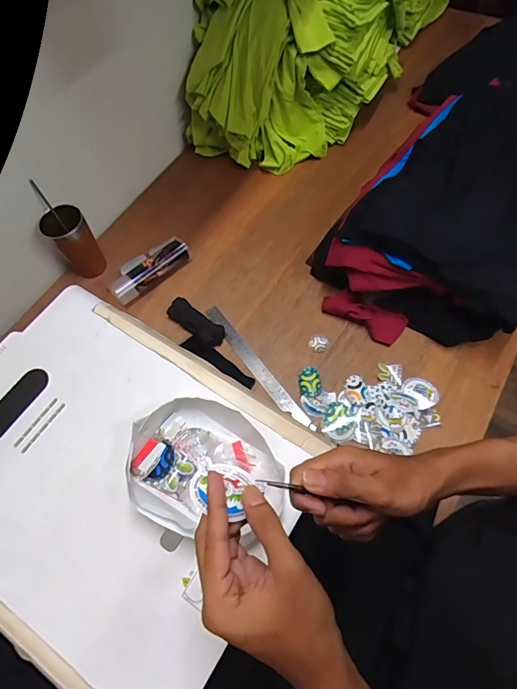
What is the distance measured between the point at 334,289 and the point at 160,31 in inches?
24.99

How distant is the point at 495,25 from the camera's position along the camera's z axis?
45.39 inches

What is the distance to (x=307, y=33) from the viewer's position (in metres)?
0.831

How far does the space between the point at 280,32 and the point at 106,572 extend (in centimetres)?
99.1

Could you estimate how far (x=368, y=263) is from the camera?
2.392 ft

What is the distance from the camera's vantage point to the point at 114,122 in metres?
0.966

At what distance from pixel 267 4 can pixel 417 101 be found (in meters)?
0.475

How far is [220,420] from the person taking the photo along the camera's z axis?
0.562 m

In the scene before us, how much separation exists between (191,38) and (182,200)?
34.2cm

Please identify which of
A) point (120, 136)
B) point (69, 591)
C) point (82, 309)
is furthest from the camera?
point (120, 136)

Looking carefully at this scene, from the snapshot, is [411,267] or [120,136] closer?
[411,267]

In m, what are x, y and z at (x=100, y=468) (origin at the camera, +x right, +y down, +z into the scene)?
(-0.214, 0.168, 0.551)

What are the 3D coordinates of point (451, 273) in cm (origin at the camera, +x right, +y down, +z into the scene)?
(32.2, -11.9, 68.1)

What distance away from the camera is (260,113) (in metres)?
0.921

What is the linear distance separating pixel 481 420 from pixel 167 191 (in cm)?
85.6

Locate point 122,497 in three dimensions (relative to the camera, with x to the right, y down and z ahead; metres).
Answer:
(-0.179, 0.200, 0.533)

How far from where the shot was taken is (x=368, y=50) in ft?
2.989

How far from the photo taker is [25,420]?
582 mm

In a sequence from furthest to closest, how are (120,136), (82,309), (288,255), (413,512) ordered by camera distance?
(120,136) → (288,255) → (82,309) → (413,512)

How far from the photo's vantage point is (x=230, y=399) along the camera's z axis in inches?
22.98

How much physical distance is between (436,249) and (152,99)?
28.28 inches

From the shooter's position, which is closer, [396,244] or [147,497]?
[147,497]

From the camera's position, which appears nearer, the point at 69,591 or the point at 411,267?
the point at 69,591
